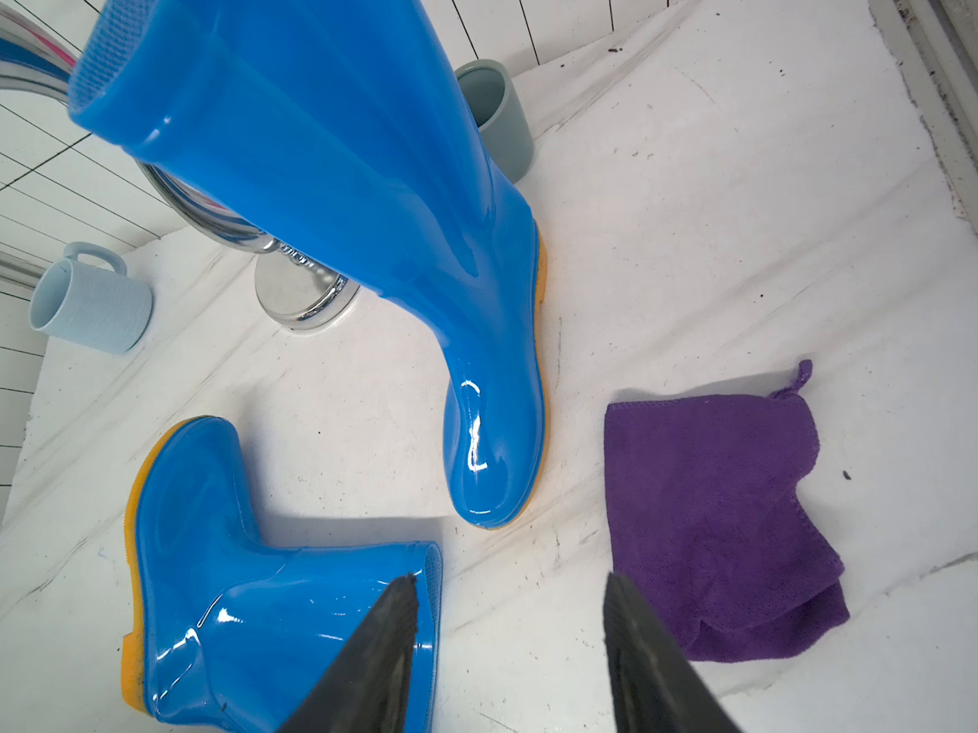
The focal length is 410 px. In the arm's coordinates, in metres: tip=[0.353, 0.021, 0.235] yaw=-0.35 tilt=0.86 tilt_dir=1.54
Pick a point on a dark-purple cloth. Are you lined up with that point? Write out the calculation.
Dark-purple cloth: pixel (733, 566)
Going straight down, the gripper lands at: (613, 549)
Gap right in the picture ≈ 0.071 m
Gap up in the picture ≈ -0.006 m
Picture right, in the arm's axes = (cos(yaw), sin(yaw)) = (cos(-0.35), sin(-0.35)) = (0.939, -0.343)
Picture up, in the arm's axes = (-sin(yaw), cos(yaw)) = (0.343, 0.939)
Move = gap right * picture right + gap up * picture up = 0.071 * (0.939, -0.343) + (-0.006) * (0.343, 0.939) = (0.065, -0.030) m
New position = tip + move = (0.353, 0.021) + (0.065, -0.030) = (0.418, -0.009) m
Distance to move = sqrt(0.065^2 + (-0.030)^2) = 0.072 m
Lined up (within 0.02 m)? 0.072 >= 0.02, so no
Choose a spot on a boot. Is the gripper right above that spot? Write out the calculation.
Boot: pixel (249, 614)
Going straight down, the gripper lands at: (613, 549)
Gap right in the picture ≈ -0.298 m
Gap up in the picture ≈ -0.055 m
Picture right, in the arm's axes = (cos(yaw), sin(yaw)) = (cos(-0.35), sin(-0.35)) = (0.939, -0.343)
Picture up, in the arm's axes = (-sin(yaw), cos(yaw)) = (0.343, 0.939)
Move = gap right * picture right + gap up * picture up = -0.298 * (0.939, -0.343) + (-0.055) * (0.343, 0.939) = (-0.299, 0.051) m
New position = tip + move = (0.353, 0.021) + (-0.299, 0.051) = (0.054, 0.072) m
Distance to move = sqrt((-0.299)^2 + 0.051^2) = 0.303 m
Lined up (within 0.02 m)? 0.303 >= 0.02, so no
